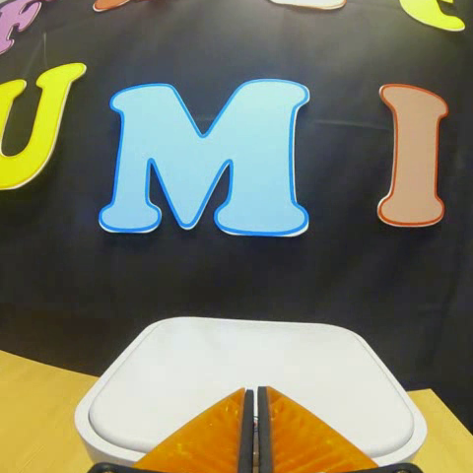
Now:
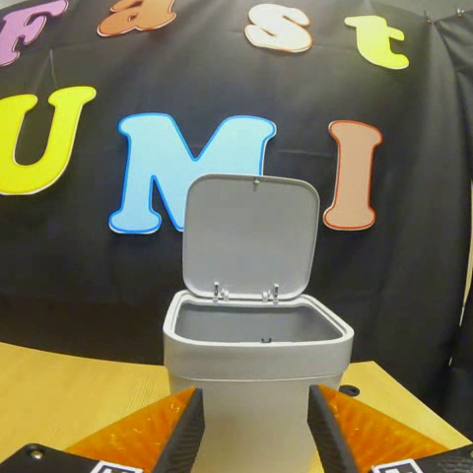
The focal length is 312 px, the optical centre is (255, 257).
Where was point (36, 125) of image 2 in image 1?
[23, 111]
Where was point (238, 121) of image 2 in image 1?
[259, 86]
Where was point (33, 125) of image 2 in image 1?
[21, 111]
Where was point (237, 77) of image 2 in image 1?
[256, 38]
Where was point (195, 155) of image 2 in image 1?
[203, 130]
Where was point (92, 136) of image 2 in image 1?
[82, 118]
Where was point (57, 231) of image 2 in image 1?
[46, 230]
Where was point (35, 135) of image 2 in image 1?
[22, 121]
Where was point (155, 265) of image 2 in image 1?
[159, 269]
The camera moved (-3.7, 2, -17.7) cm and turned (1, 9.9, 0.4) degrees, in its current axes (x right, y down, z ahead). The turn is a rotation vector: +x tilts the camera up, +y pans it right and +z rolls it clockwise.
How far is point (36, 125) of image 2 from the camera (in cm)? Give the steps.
Match in image 1: (23, 111)
Lens distortion: too large to triangulate
Estimated depth ≈ 55.1 cm
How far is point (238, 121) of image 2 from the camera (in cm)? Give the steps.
Match in image 1: (259, 86)
Lens distortion: too large to triangulate
Estimated depth ≈ 63.7 cm
